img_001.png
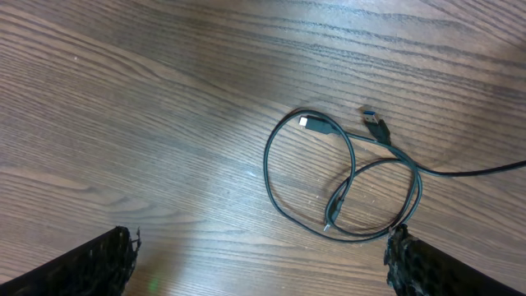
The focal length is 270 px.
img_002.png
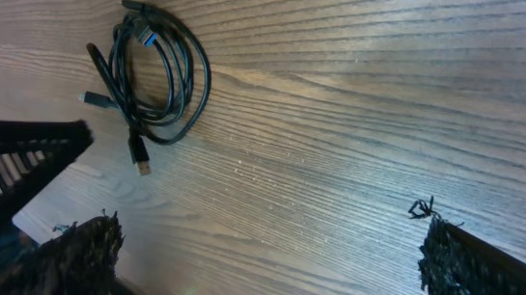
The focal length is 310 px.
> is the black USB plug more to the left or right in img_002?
Left
